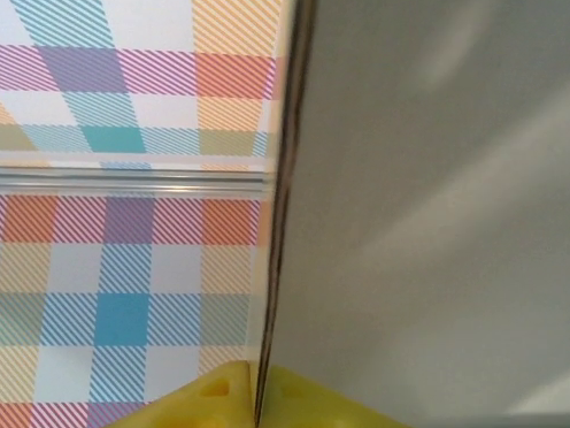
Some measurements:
Measured from the camera, the closer of the spot at pixel (62, 32) and the spot at pixel (91, 365) is the spot at pixel (62, 32).
Looking at the spot at pixel (229, 206) and the spot at pixel (77, 145), what sits nearer the lens is the spot at pixel (77, 145).
Looking through the camera, the spot at pixel (160, 195) is about 81.8 cm away.
The distance between the camera and the spot at pixel (189, 245) comes out to 79.7 cm.
The spot at pixel (31, 316) lies at roughly 71.7 cm from the camera.
The distance from the spot at pixel (77, 145) to the spot at pixel (91, 365) is 35.8 cm.
From the spot at pixel (31, 316) to the spot at pixel (189, 245) it is 28.8 cm.
